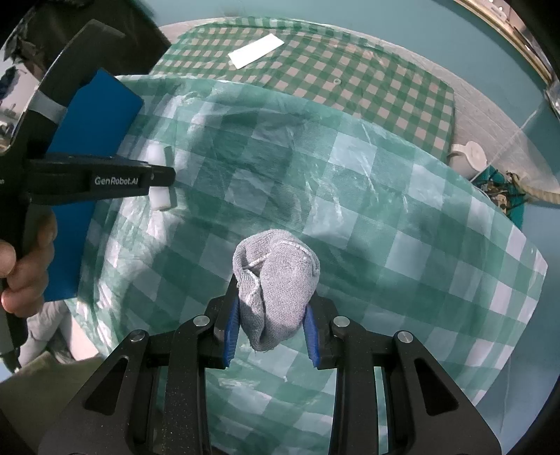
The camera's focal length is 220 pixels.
Prompt: Which one is deeper in the image, the point at (301, 359) or the point at (145, 71)?
Response: the point at (145, 71)

Prompt: Tell me the distance between the camera and the point at (298, 152). In centimetres, please. No need to be exact.
Response: approx. 17 centimeters

Prompt: What's the camera's distance to the point at (190, 380) in centimetres? No need to be exact.
Response: approx. 5 centimeters

Prompt: Measure how far the point at (413, 292) and the point at (389, 229) are from each other. In centimetres, please. No need to be exact.
Response: approx. 5 centimeters

Prompt: Please compare the point at (295, 291) and the point at (413, 292) and say which is nearer to the camera.
Response: the point at (295, 291)

Prompt: Checking: how far is the point at (389, 229) from my camera right now in centimetres? No need to be exact.
Response: approx. 15 centimeters

